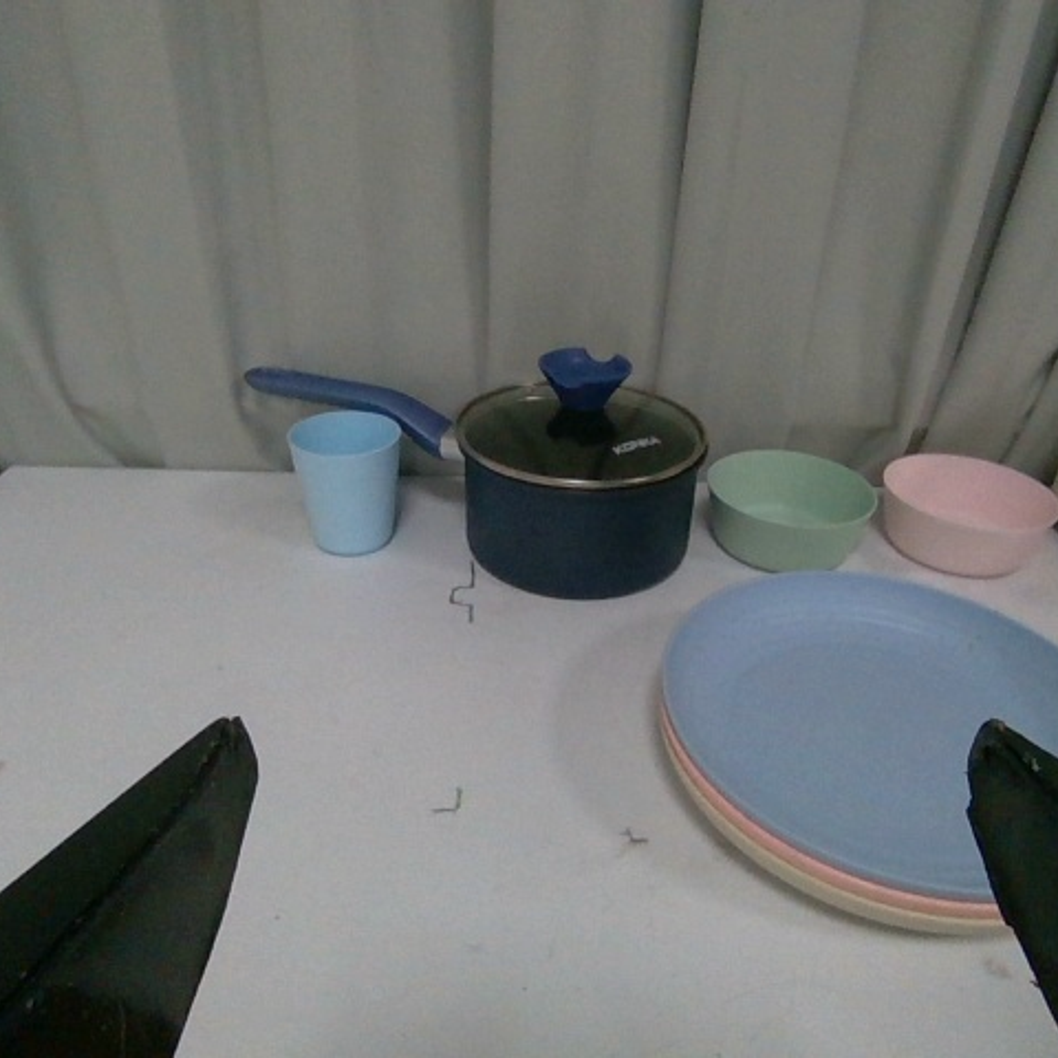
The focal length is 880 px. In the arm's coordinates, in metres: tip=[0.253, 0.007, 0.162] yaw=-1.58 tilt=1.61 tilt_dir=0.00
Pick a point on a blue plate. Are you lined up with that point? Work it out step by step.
Blue plate: pixel (829, 695)
Where the gripper would land if lowered straight down: below the picture
Gap right in the picture ≈ 0.173 m
Gap up in the picture ≈ 0.312 m
Picture right, in the arm's axes = (cos(yaw), sin(yaw)) = (cos(-1.58), sin(-1.58)) = (-0.009, -1.000)
Picture up, in the arm's axes = (-sin(yaw), cos(yaw)) = (1.000, -0.009)
Move = gap right × picture right + gap up × picture up = 0.173 × (-0.009, -1.000) + 0.312 × (1.000, -0.009) = (0.310, -0.176) m
Goal = tip + move = (0.253, 0.007) + (0.310, -0.176) = (0.563, -0.169) m
Length of the move = √(0.310² + (-0.176)²) = 0.356 m
Lined up (within 0.02 m)? 0.356 ≥ 0.02, so no
